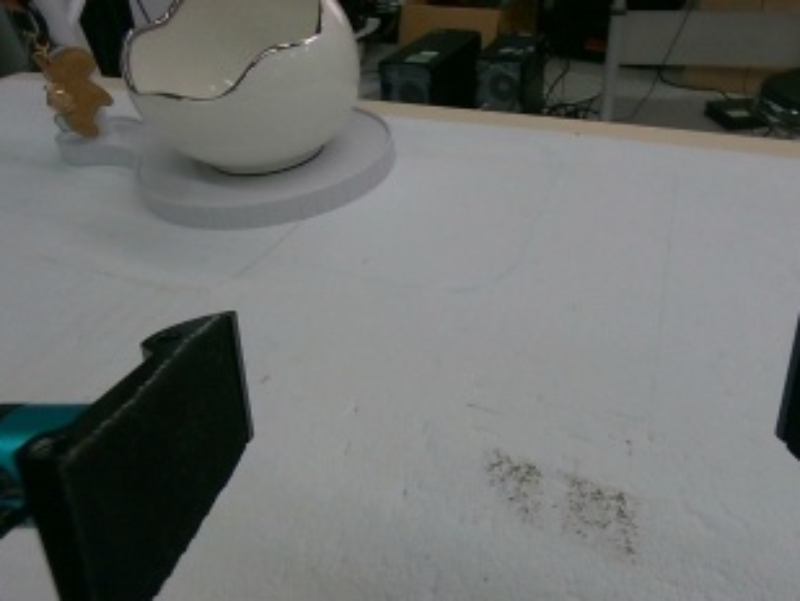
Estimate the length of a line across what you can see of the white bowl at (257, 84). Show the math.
Real size ≈ 12.6 cm
Opposite edges: (130, 86), (355, 86)
Size in the image = 355 − 130 = 225 px
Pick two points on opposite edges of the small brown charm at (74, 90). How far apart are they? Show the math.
Real size ≈ 3.1 cm
Opposite edges: (48, 103), (93, 82)
Size in the image = √((93 − 48)² + (103 − 82)²) = 50 px
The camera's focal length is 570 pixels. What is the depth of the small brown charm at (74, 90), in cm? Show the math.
Depth = focal length × real size / size in the image = 570 × 3.1 / 50 = 35.3 cm
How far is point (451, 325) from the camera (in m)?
0.250
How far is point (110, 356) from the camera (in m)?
0.243
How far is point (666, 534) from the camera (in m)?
0.171
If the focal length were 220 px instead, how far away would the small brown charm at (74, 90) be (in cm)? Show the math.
Depth = focal length × real size / size in the image = 220 × 3.1 / 50 = 13.6 cm
